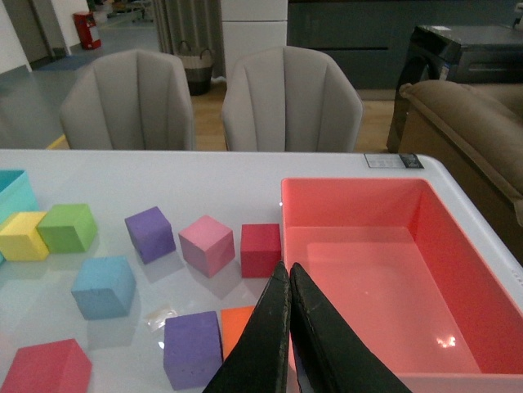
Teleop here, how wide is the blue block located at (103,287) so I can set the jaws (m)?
It's about 0.088 metres across.
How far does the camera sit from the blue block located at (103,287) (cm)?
Roughly 41.9 centimetres.
